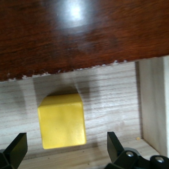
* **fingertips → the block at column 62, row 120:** 2.8 centimeters
